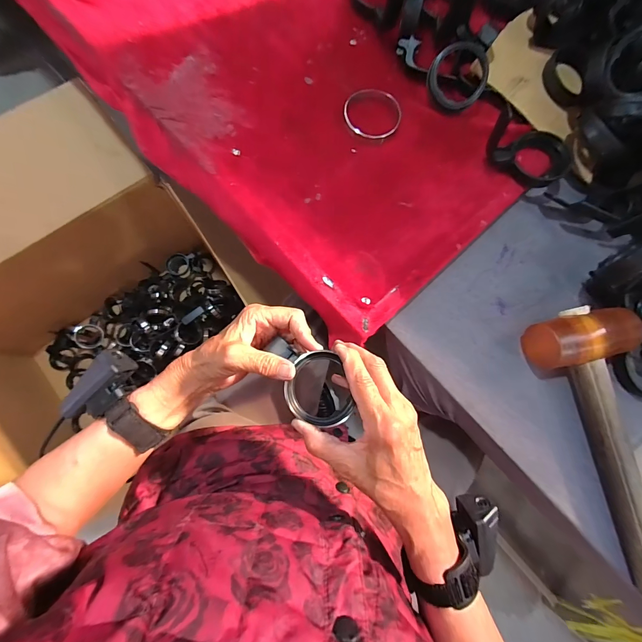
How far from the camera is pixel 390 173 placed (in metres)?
0.404

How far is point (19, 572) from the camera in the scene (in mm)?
222

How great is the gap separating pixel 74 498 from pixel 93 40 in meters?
0.530

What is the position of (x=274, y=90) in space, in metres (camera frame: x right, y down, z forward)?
(-0.060, -0.295, 0.413)

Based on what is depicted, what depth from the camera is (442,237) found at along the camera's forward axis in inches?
15.53

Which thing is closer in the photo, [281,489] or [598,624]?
[281,489]

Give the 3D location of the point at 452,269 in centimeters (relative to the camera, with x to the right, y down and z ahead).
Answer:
(16.2, -6.4, 39.9)

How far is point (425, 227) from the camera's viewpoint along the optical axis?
0.397 m

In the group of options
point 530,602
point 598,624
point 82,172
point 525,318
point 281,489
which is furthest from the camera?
point 530,602

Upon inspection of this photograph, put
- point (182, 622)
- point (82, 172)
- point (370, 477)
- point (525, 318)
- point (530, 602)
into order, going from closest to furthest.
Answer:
point (182, 622) < point (370, 477) < point (525, 318) < point (82, 172) < point (530, 602)

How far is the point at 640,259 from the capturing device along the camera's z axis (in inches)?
12.43

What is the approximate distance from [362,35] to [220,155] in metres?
0.266

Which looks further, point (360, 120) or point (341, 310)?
point (360, 120)

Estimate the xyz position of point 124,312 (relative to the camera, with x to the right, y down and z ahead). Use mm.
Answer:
(-627, -28, 1029)

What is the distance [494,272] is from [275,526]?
37.1 centimetres

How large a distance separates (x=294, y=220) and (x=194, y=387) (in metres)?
0.217

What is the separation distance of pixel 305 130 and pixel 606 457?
510mm

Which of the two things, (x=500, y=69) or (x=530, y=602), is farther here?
(x=530, y=602)

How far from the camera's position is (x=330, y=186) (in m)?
0.395

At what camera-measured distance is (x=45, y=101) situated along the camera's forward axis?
2.188 feet

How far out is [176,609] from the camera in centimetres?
17.2

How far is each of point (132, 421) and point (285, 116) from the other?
15.35 inches

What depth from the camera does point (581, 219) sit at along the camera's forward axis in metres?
0.428
